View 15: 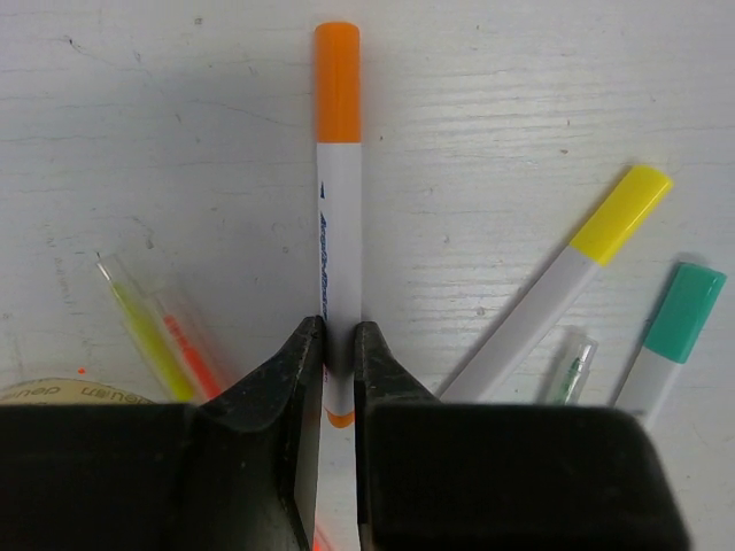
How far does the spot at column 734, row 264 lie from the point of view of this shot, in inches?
roughly 5.6 inches

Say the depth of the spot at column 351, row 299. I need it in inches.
roughly 5.5 inches

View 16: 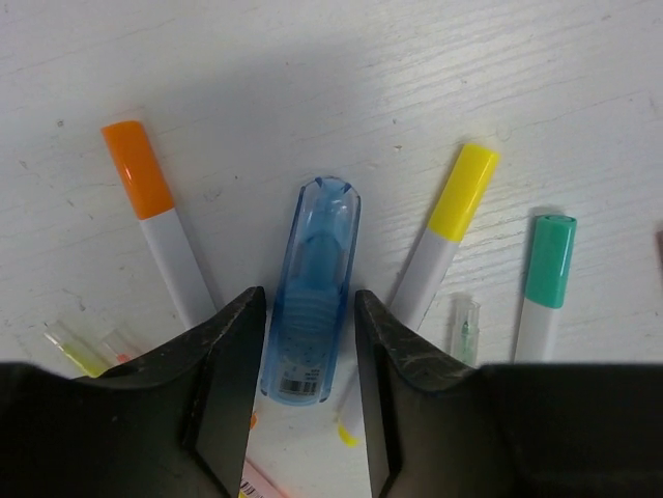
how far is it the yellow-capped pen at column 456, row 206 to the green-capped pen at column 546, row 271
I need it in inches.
roughly 1.6 inches

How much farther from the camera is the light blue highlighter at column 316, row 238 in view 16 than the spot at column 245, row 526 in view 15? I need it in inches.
2.9 inches

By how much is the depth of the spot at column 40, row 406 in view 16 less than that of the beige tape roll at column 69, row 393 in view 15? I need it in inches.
4.4 inches

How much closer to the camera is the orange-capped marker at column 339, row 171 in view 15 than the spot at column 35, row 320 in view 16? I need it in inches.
1.2 inches

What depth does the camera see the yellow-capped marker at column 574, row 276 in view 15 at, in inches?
roughly 5.4 inches

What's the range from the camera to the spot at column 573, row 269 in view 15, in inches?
roughly 5.4 inches

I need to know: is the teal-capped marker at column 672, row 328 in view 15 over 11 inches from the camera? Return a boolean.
false

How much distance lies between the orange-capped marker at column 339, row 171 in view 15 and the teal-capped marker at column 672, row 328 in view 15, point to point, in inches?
roughly 4.6 inches

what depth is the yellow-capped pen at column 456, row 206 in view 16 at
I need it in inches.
roughly 5.2 inches

